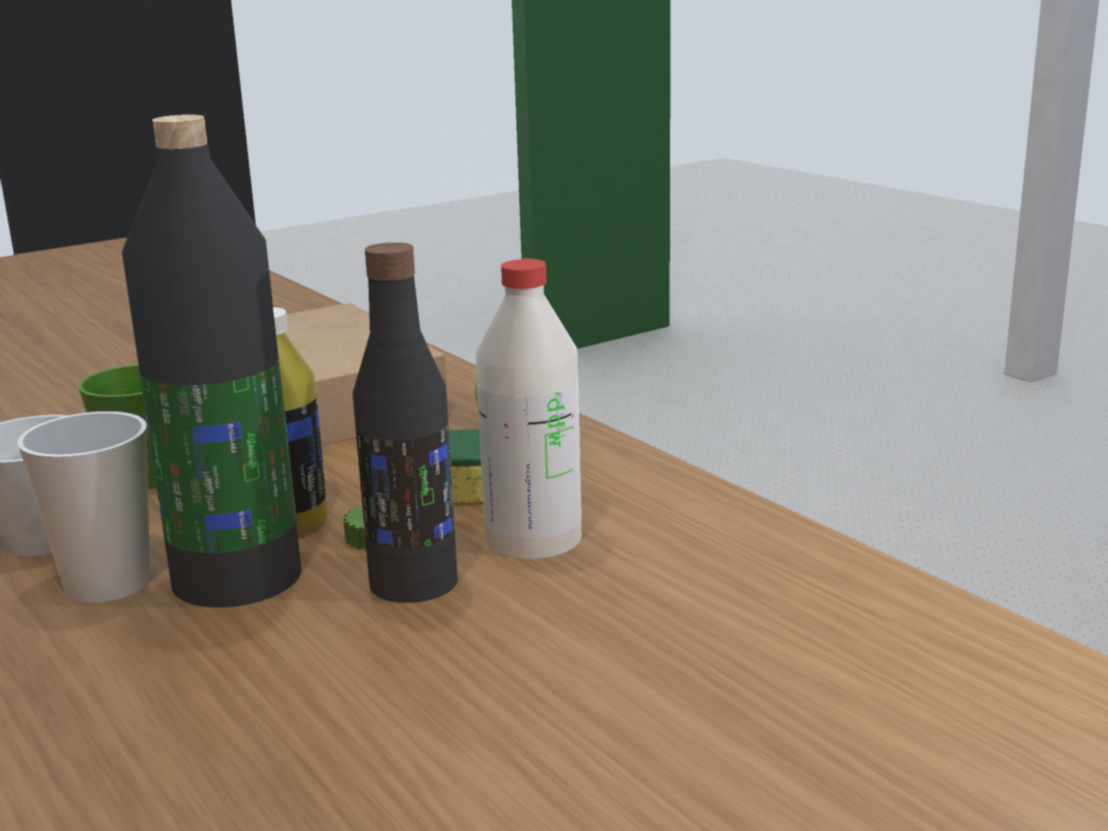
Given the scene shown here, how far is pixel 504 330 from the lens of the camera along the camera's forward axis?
0.870 metres

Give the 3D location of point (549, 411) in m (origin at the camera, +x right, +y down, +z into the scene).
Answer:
(-0.003, -0.003, 0.877)

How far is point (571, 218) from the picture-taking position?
388.5cm

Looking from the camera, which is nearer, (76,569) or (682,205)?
(76,569)

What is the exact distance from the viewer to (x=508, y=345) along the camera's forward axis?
867mm

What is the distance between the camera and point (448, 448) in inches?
33.24

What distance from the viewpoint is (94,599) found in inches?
34.20

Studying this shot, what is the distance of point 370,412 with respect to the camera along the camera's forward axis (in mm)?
814

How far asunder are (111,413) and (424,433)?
23.3 cm

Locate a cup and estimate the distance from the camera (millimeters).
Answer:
[92,500], 837 millimeters

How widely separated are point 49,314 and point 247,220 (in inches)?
33.00

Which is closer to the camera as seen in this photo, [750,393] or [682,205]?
[750,393]

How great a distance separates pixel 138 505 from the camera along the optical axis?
86.4cm

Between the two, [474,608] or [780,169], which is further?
[780,169]

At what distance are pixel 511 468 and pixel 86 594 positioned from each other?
0.968ft

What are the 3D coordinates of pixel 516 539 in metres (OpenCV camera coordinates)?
(-0.026, 0.087, 0.909)

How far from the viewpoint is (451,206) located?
6.165 meters

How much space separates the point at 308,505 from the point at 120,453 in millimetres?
164
